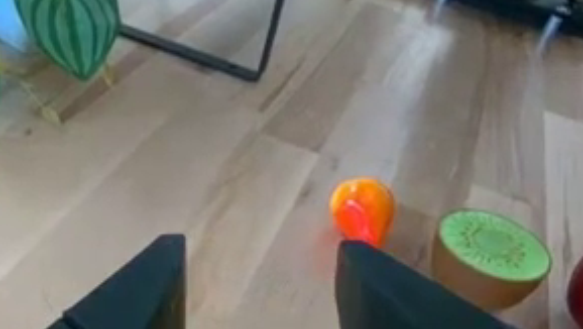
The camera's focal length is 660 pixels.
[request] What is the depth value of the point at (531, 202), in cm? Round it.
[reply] About 41 cm.
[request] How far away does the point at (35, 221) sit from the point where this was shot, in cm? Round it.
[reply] About 29 cm.
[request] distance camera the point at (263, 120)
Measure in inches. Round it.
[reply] About 16 in.
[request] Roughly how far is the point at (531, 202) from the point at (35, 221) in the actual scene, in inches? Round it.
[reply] About 11 in.
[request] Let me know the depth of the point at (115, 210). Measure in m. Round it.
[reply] About 0.31 m.
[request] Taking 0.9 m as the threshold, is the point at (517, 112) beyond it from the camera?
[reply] No.
